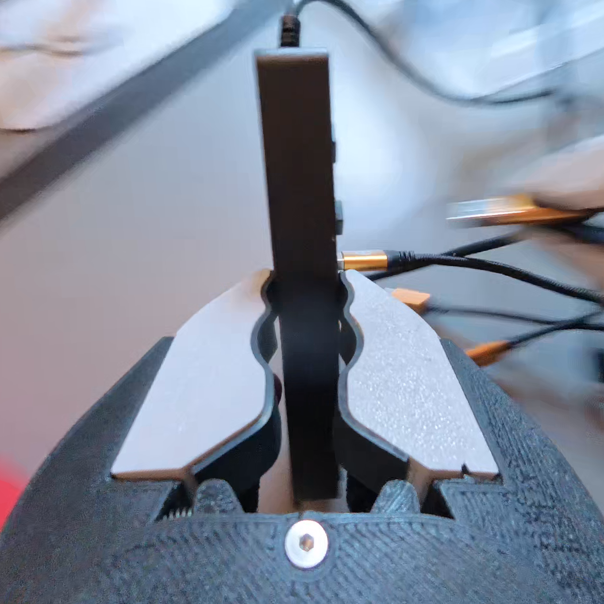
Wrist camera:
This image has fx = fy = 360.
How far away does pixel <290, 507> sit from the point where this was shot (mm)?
Approx. 187 mm

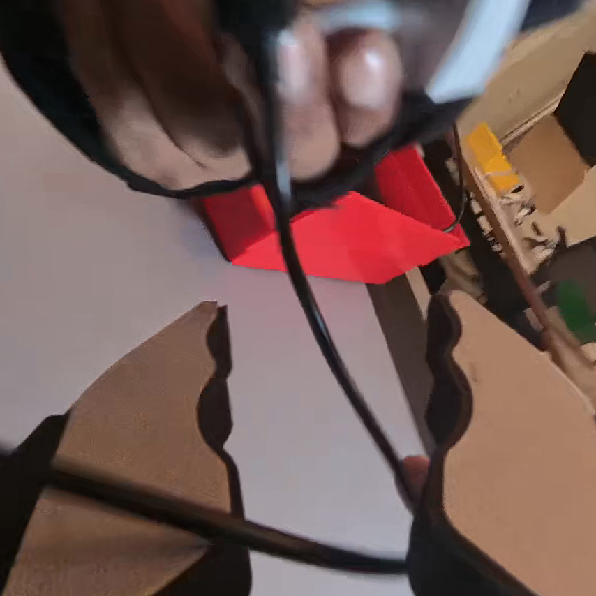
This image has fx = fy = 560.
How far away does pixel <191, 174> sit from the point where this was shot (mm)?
Approx. 180 mm

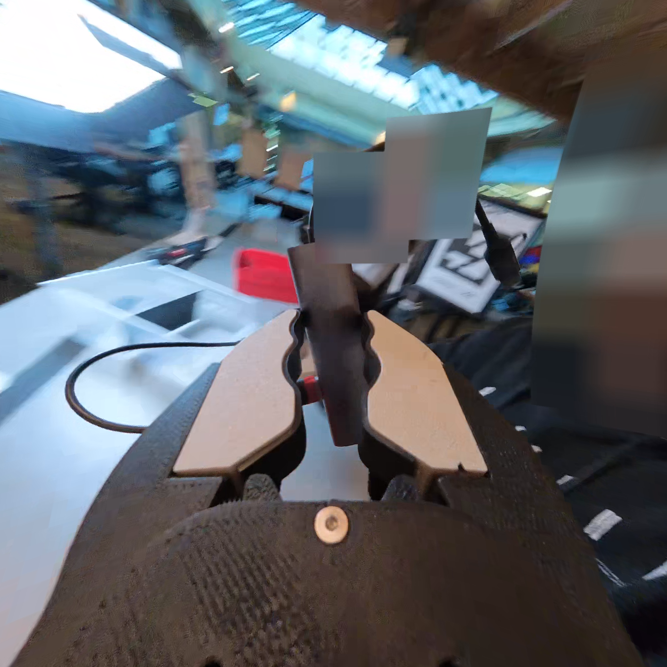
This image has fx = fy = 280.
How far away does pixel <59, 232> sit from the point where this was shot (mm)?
Approx. 2532 mm

